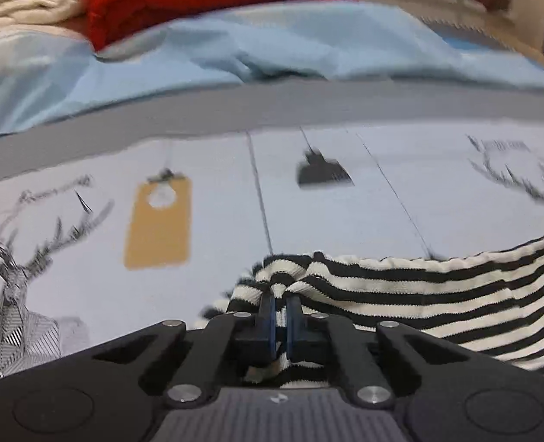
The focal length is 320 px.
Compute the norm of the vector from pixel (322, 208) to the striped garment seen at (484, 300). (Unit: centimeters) 16.2
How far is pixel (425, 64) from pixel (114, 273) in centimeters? 59.6
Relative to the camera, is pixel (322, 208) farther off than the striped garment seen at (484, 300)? Yes.
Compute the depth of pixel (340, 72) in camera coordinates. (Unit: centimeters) 51.2
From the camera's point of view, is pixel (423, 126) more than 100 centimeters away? No.
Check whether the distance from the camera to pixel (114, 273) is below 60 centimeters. Yes.
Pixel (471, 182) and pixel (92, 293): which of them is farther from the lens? pixel (471, 182)
